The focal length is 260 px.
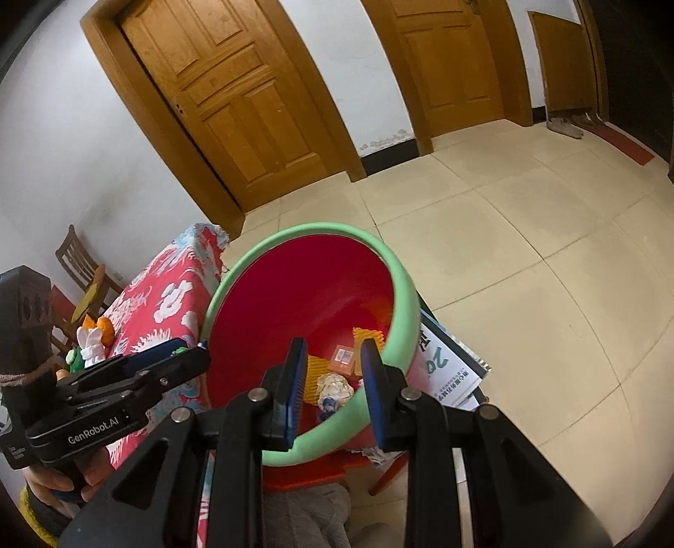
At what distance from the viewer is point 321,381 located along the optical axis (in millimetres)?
397

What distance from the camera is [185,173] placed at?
1266 mm

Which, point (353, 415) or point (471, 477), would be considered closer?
point (471, 477)

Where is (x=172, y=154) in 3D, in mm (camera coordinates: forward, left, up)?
(1159, 938, 718)

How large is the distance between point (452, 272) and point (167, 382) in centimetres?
84.1

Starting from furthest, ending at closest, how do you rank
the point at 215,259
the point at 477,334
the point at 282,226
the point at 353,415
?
the point at 282,226, the point at 477,334, the point at 215,259, the point at 353,415

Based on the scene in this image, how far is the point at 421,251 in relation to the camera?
3.003ft

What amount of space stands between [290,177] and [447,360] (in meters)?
1.562

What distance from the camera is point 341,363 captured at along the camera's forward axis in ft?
1.297

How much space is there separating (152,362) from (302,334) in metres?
0.259

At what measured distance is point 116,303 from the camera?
1.398 ft

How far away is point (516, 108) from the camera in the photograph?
3.824 feet

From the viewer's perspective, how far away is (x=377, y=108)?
3.763 feet

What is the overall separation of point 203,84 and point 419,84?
51.98 inches

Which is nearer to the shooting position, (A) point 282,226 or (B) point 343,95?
(B) point 343,95

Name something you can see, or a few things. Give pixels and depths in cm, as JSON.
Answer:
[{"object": "tiled floor", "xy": [527, 261], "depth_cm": 68.6}]

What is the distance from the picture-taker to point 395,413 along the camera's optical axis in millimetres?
74

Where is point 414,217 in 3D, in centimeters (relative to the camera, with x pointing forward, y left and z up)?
(104.7, -34.4, 26.0)
